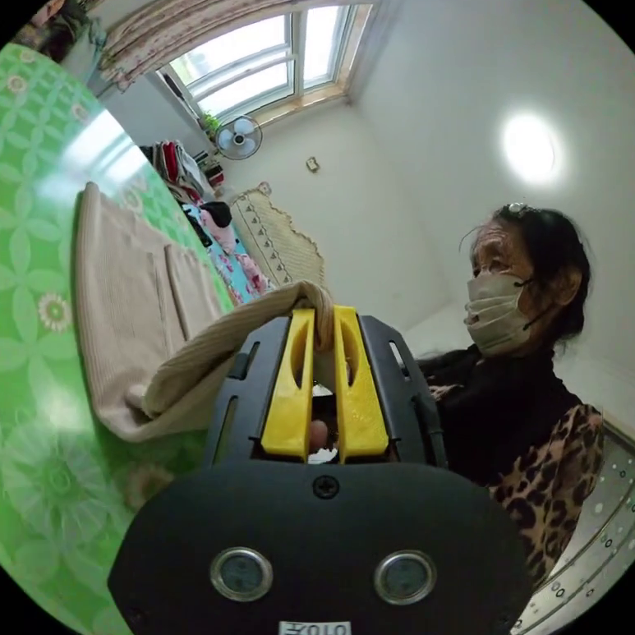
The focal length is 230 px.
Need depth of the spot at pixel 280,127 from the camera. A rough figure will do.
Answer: 3.0m.
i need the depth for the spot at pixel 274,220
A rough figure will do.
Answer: 3.2m.
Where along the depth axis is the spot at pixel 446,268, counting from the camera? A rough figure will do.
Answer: 3.6m.
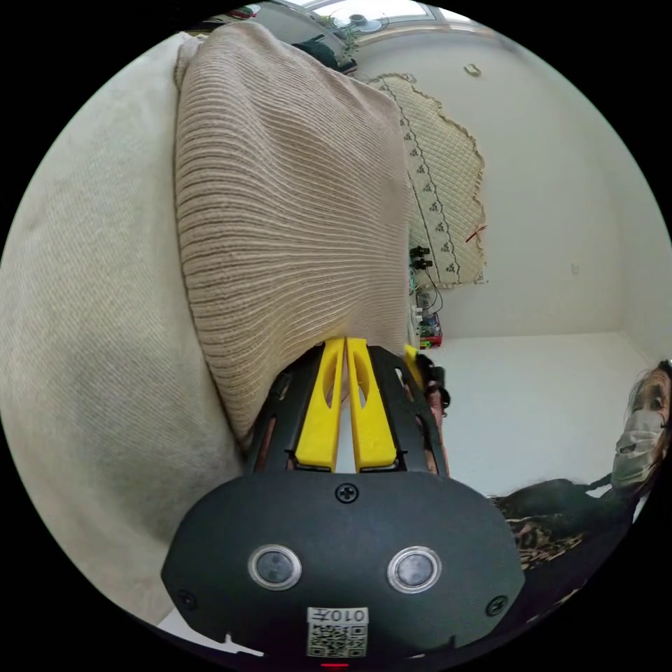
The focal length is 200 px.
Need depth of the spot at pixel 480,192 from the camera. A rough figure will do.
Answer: 1.1m.
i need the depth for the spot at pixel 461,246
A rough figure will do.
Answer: 1.4m.
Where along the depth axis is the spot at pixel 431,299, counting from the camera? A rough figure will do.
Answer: 1.9m.
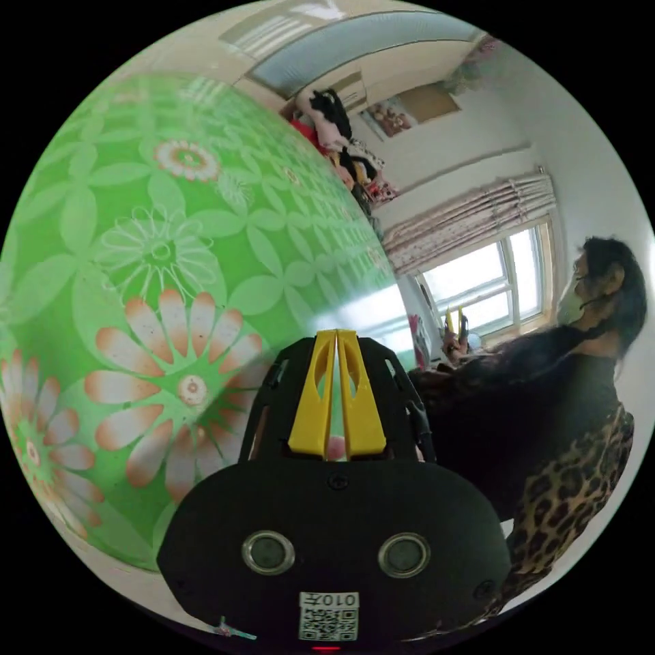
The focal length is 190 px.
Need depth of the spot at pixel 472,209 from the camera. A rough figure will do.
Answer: 1.7m.
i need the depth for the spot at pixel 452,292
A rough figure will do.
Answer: 3.1m.
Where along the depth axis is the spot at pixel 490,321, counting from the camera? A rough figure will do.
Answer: 3.0m.
